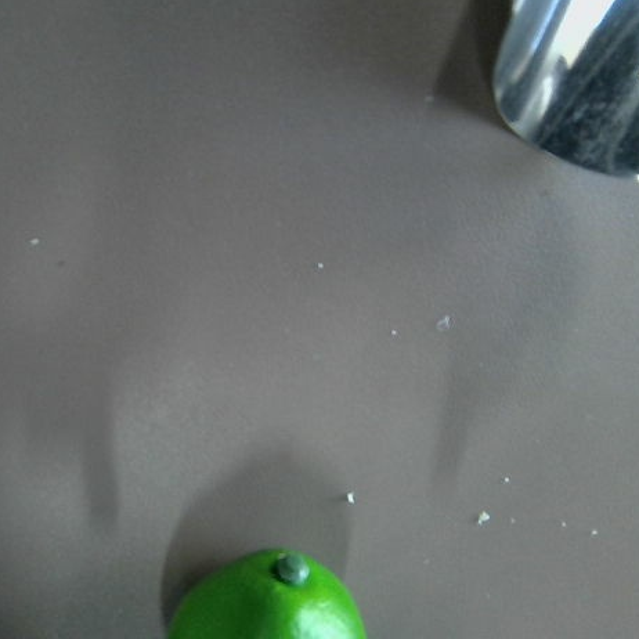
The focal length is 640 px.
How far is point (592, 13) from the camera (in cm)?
12.7
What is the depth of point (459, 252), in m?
0.16
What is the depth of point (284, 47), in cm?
14.0
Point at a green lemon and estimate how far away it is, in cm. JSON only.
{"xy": [277, 594], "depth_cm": 14.7}
